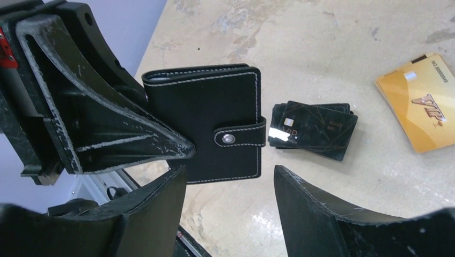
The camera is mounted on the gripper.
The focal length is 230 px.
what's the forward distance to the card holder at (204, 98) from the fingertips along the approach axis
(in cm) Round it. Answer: Something like 4cm.
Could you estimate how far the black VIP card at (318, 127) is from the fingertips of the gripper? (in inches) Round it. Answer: 7in.
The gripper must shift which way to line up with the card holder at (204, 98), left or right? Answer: Should be left.
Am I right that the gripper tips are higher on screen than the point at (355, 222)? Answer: Yes.
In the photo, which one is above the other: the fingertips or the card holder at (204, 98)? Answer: The card holder at (204, 98) appears above the fingertips in the photo.
